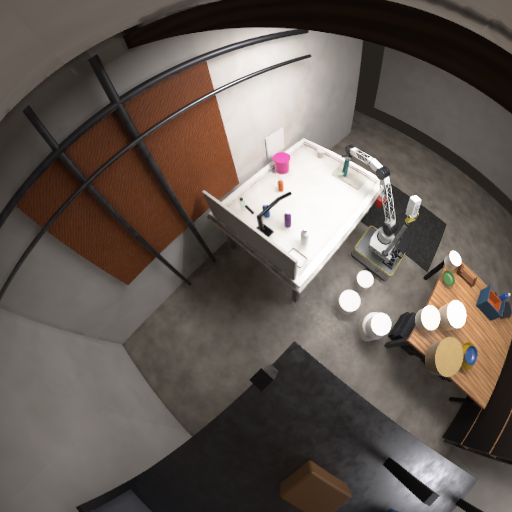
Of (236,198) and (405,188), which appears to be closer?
(236,198)

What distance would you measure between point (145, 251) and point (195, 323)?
1284 millimetres

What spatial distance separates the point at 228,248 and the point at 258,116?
1.932m

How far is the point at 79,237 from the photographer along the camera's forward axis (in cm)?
149.5

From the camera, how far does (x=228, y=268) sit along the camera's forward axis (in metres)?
3.278

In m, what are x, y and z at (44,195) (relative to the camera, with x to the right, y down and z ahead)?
(-1.484, -0.424, 1.063)

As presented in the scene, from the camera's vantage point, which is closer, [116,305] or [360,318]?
[116,305]

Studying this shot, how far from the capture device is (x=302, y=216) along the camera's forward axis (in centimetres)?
251.2

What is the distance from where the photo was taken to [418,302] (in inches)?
104.46

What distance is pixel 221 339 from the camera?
9.312ft

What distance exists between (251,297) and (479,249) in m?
4.301

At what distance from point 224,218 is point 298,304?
1483mm

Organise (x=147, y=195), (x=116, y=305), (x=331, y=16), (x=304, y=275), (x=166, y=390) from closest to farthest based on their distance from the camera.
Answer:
(x=331, y=16) < (x=147, y=195) < (x=304, y=275) < (x=116, y=305) < (x=166, y=390)

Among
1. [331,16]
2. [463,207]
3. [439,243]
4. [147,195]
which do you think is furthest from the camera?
[463,207]

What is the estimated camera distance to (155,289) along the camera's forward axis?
2.857 m

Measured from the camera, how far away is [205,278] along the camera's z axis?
3254mm

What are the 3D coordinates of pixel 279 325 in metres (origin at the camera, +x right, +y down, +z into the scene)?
(0.303, 0.897, 2.831)

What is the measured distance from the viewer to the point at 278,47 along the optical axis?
1.713 m

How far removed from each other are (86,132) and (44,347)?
196.6cm

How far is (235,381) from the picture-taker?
2.573m

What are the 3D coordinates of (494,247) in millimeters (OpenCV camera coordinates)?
(4744, -169, 2725)

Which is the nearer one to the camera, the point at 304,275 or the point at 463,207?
the point at 304,275

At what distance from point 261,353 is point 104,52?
3.361 m
